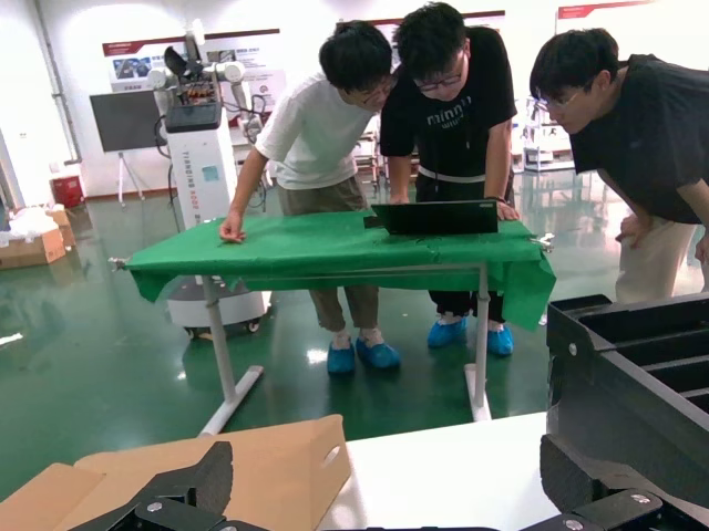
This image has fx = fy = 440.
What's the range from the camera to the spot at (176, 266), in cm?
126.8cm
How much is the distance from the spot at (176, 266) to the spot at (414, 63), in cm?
86.8cm
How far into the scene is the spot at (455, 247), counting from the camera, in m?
1.143m
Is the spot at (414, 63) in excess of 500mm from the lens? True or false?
true
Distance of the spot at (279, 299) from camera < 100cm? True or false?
false
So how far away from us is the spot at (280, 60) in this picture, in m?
6.118m
